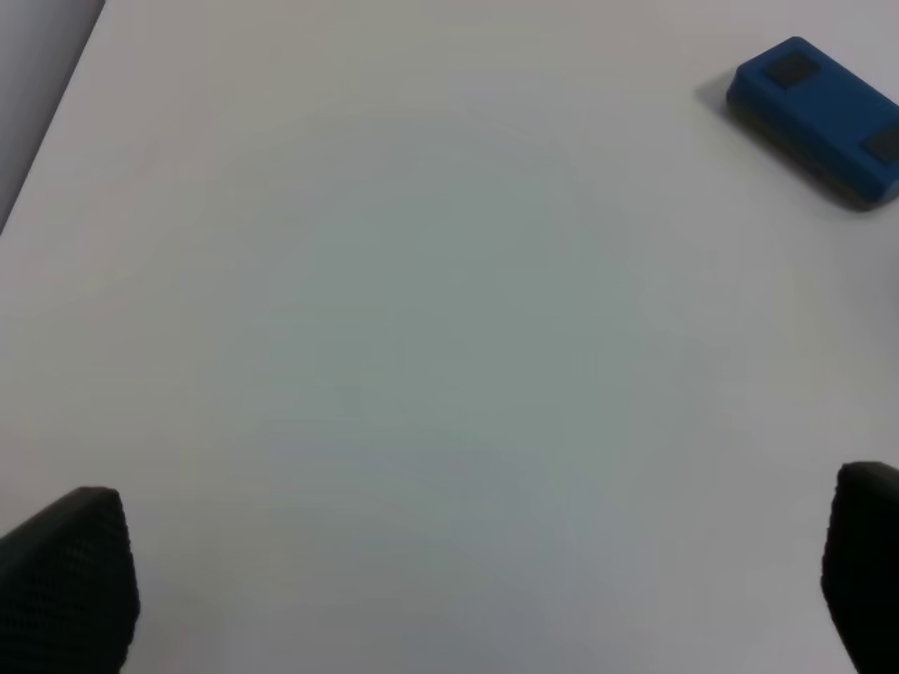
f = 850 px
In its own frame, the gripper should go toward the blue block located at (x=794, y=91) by 19.4 cm right and 0.6 cm up.
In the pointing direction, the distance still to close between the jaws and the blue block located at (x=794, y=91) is 40.4 cm.
